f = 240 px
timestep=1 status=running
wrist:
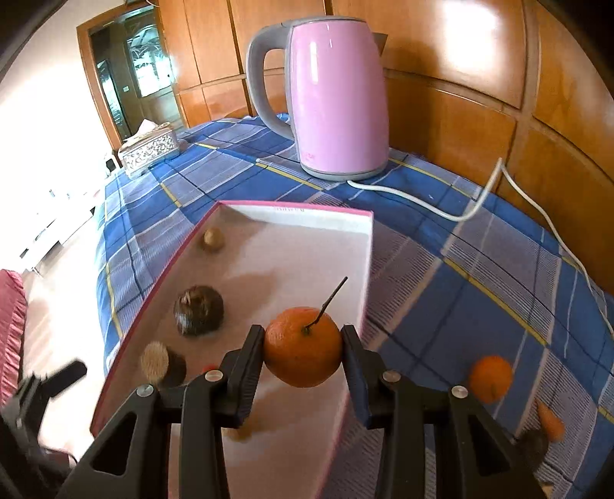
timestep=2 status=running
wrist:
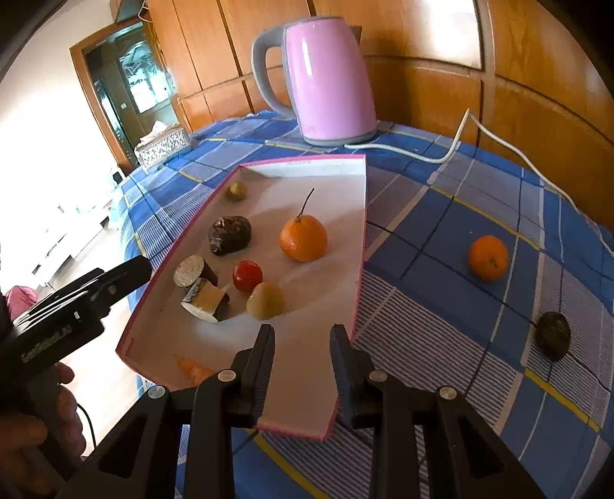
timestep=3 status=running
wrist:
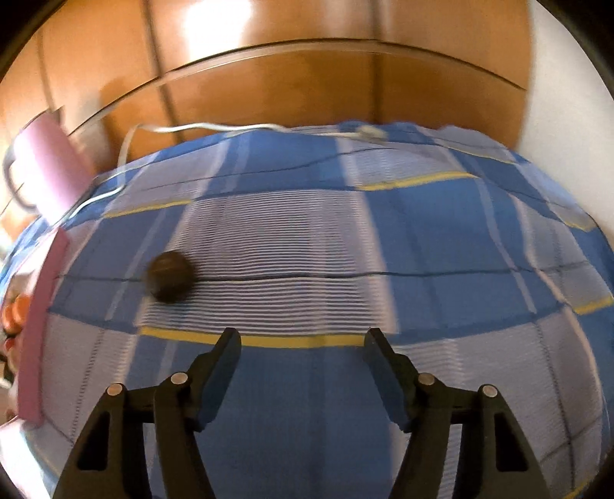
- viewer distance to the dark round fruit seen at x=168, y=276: 0.145 m
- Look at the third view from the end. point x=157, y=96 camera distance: 2.683 m
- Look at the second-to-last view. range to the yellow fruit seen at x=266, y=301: 0.165 m
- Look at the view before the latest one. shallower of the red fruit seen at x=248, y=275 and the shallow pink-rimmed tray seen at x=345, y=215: the red fruit
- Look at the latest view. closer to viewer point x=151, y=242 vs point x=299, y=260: point x=299, y=260
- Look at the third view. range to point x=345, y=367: 0.117 m
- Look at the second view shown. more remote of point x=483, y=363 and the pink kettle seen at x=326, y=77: the pink kettle seen at x=326, y=77
